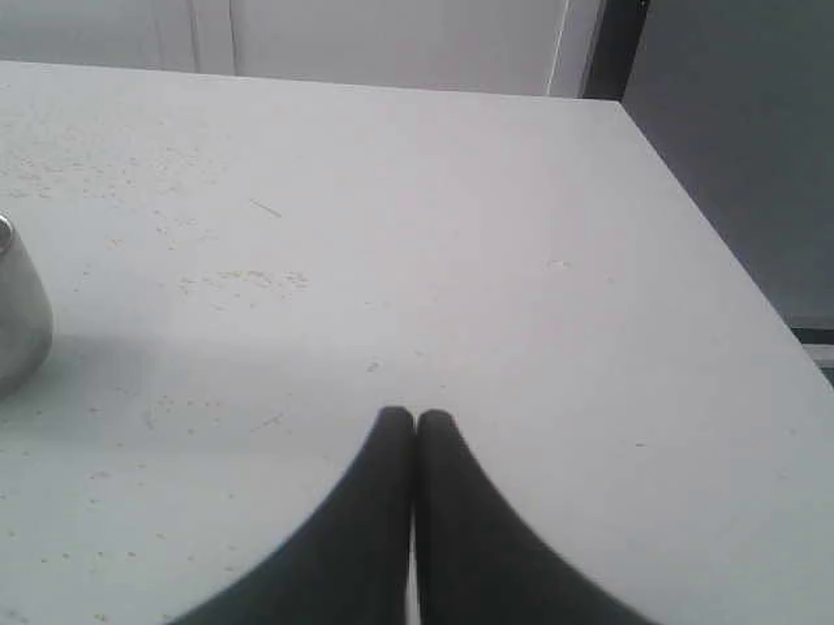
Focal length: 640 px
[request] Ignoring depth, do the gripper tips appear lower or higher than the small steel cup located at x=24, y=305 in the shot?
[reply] lower
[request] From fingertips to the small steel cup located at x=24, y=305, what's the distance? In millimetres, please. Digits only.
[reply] 258
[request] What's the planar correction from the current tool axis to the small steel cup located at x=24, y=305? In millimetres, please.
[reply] 181 to the left; 40 down
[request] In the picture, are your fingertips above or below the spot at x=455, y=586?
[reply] above
